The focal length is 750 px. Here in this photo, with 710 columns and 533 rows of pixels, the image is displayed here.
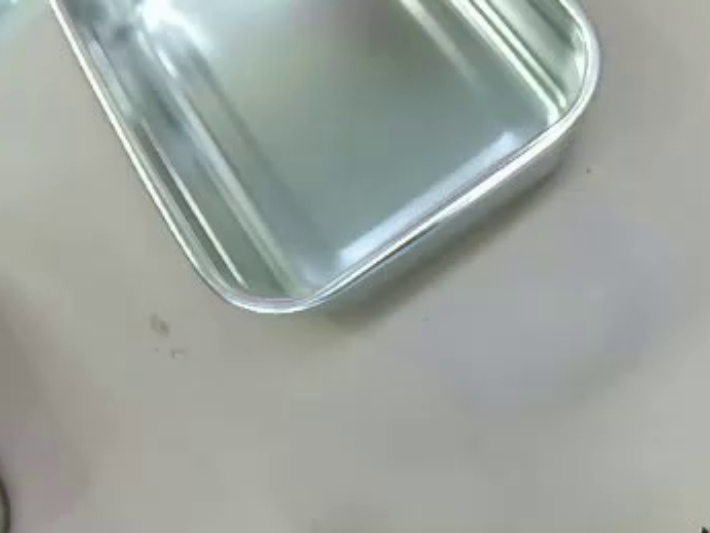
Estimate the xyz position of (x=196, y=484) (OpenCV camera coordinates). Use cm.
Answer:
(-5.7, 7.5, 25.1)

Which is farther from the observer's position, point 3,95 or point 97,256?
point 3,95

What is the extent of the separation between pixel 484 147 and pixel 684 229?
71 mm

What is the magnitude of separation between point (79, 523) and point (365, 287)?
0.149 meters

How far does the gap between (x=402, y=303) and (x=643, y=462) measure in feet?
0.306

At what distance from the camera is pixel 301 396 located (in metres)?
0.248

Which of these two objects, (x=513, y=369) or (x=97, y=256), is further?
(x=97, y=256)

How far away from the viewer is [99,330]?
0.273 meters

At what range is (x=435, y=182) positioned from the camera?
0.800 feet

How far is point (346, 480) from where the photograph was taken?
238 mm

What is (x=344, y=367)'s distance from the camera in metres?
0.246

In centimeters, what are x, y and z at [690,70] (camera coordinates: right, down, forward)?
(11.4, -7.1, 23.7)

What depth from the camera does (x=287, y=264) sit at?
9.97 inches

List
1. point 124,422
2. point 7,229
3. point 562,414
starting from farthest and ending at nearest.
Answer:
1. point 7,229
2. point 124,422
3. point 562,414

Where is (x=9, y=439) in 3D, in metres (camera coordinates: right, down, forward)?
(-0.142, 0.066, 0.277)

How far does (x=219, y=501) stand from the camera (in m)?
0.248

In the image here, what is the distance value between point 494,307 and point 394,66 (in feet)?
0.299

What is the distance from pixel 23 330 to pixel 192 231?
0.117 metres

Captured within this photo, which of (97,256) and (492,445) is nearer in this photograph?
(492,445)

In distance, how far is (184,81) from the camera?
0.280m

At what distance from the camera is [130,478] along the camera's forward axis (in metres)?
0.258

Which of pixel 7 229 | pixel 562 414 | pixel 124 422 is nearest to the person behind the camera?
pixel 562 414

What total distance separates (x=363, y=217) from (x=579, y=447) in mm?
103
